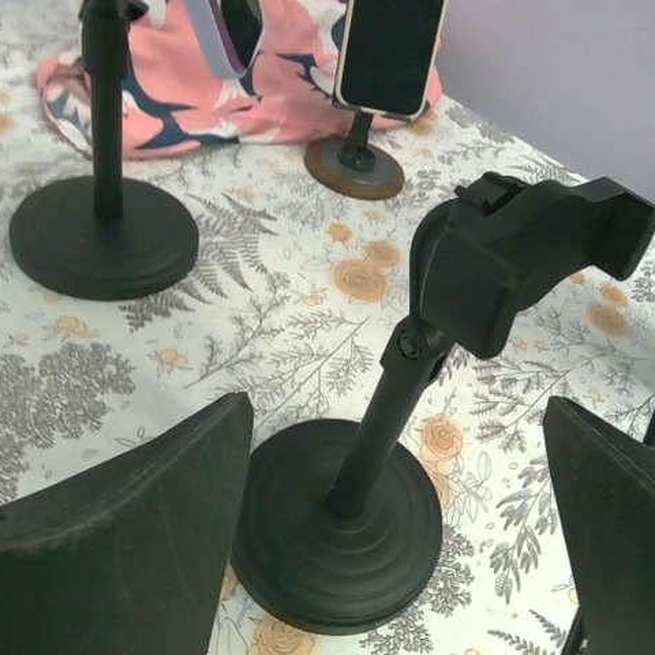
State the lateral offset of the phone stand located at [356, 169] with respect to the gripper tips.
left: 0.046 m
how far ahead along the gripper direction is the phone stand located at [356, 169]
0.371 m
